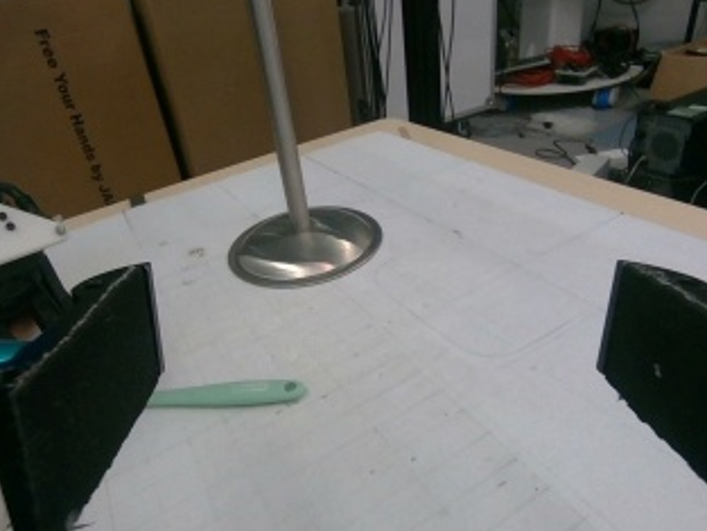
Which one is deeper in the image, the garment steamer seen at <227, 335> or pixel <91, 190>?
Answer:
I can't find the garment steamer in this picture.
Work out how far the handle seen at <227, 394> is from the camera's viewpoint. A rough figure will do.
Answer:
The camera is 31 cm from the handle seen at <227, 394>.
